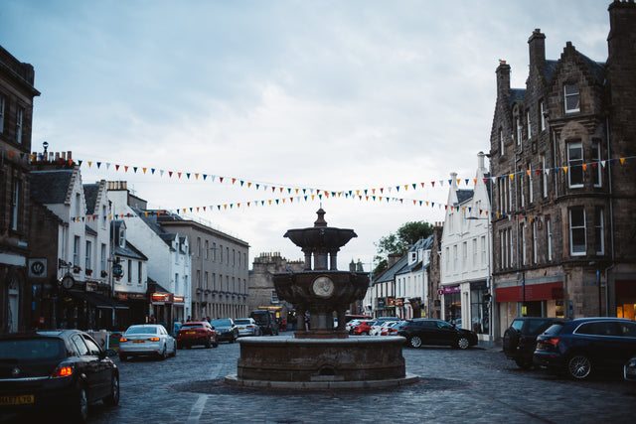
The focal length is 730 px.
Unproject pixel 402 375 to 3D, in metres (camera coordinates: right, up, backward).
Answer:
(2.08, -4.01, -17.86)

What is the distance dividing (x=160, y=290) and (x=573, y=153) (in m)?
35.5

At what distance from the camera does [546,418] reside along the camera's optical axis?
11250 mm

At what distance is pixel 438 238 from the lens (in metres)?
64.4

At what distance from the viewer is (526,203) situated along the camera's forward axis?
41.2 m

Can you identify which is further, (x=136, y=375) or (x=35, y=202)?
(x=35, y=202)

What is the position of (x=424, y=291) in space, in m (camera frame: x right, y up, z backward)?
(10.17, -7.57, -69.44)

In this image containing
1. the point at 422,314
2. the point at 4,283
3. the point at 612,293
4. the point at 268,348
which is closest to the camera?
the point at 268,348

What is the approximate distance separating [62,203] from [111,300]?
7.31 metres

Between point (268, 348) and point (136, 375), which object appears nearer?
point (268, 348)

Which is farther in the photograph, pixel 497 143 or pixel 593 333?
pixel 497 143

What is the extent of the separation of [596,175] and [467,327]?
2010 cm

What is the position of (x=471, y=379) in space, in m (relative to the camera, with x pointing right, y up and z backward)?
(3.97, -4.34, -18.84)

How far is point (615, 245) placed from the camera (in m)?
34.6

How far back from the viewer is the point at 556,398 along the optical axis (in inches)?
555

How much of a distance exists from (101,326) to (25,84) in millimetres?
19211

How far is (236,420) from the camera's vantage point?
37.2 ft

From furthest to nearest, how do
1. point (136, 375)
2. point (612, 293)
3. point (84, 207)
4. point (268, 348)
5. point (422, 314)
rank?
point (422, 314) → point (84, 207) → point (612, 293) → point (136, 375) → point (268, 348)

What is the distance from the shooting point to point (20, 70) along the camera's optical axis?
31.0 meters

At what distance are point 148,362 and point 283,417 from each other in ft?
58.7

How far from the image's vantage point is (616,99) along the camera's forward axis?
35469 mm

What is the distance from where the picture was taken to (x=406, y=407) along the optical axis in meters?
12.9

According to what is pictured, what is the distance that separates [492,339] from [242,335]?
18.0m
